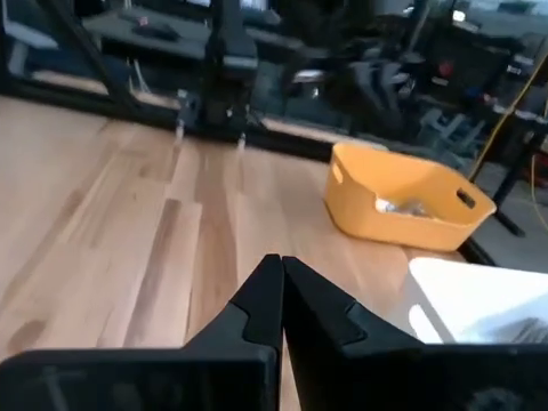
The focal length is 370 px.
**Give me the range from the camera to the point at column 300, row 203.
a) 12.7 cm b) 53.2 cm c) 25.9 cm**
b

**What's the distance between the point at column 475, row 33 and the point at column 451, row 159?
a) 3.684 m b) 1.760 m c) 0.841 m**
b

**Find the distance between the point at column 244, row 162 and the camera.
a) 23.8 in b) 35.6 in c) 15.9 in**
a

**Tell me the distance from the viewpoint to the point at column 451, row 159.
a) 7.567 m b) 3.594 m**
b

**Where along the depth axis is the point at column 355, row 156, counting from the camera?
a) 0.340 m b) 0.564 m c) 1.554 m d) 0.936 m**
b

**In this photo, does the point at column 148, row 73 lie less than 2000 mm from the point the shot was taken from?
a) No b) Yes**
b

